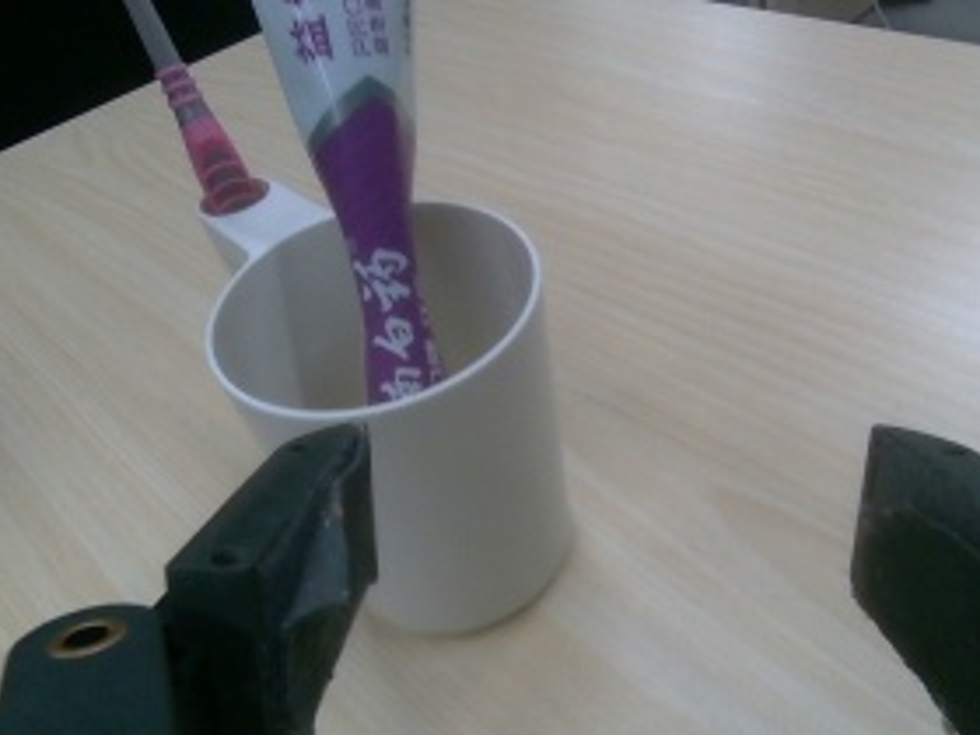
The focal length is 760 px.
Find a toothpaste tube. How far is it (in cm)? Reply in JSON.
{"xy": [337, 40], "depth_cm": 15.2}
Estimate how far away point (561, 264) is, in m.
0.333
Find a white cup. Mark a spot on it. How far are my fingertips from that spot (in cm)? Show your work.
Where the fingertips would meet: at (604, 463), depth ≈ 11.2 cm
White cup: at (467, 446), depth ≈ 16.1 cm
Forward = object depth - fingertip depth = 16.1 - 11.2 = 4.9 cm
Right of the fingertips ≈ -2.5 cm
Down from the fingertips ≈ -0.1 cm
Total distance = sqrt(forward^2 + right^2 + down^2) = sqrt(4.9^2 + (-2.5)^2 + (-0.1)^2) = 5.5 cm
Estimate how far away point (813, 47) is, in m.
0.446
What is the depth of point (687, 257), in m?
0.324
